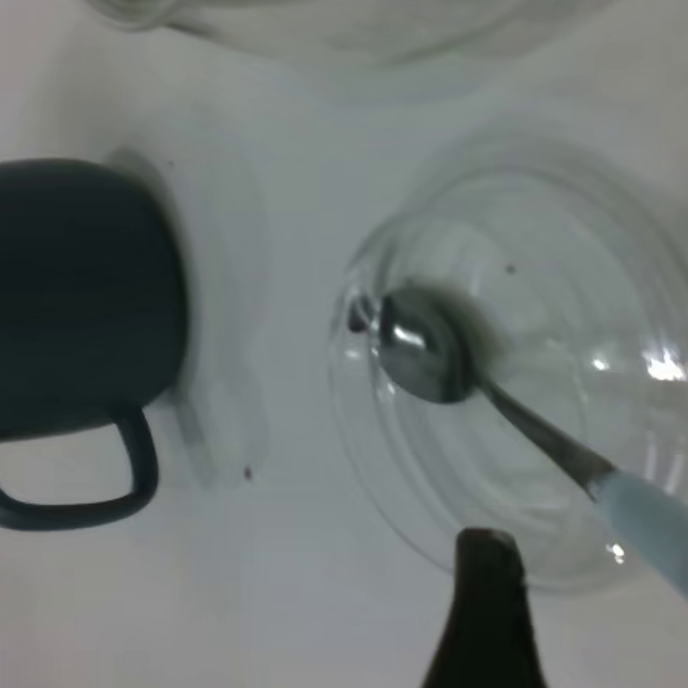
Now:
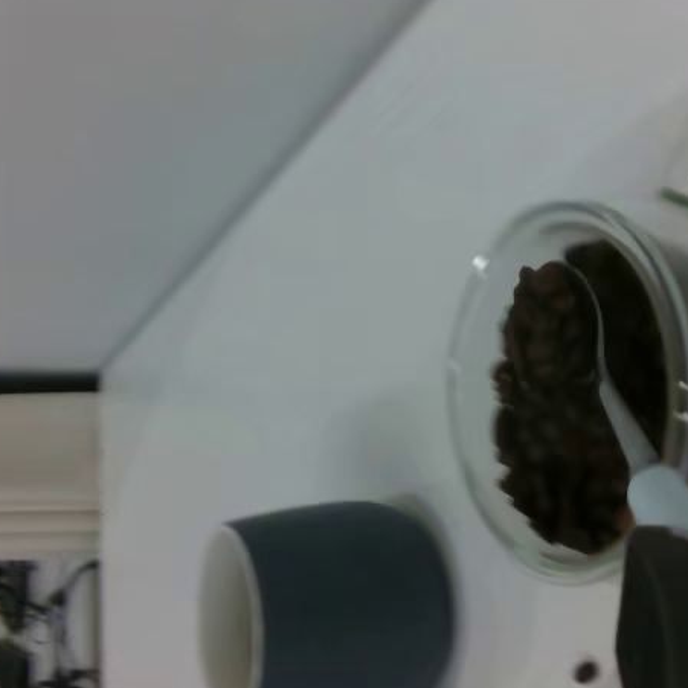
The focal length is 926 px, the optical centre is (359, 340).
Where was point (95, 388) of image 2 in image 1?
out of view
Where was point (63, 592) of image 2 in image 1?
out of view
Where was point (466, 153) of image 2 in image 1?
out of view
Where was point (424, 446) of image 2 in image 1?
[129, 82]
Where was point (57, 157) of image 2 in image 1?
out of view
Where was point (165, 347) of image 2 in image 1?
out of view
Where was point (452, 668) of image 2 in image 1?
[196, 344]
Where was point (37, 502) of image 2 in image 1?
out of view
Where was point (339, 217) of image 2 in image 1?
out of view
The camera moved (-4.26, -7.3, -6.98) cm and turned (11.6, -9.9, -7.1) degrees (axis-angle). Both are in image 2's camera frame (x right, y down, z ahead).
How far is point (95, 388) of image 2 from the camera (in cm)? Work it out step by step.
In image 1: out of view, so can't triangulate
Depth by eye ≈ 98.1 cm
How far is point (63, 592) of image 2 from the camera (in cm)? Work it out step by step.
In image 1: out of view, so can't triangulate
Depth by eye ≈ 140.4 cm
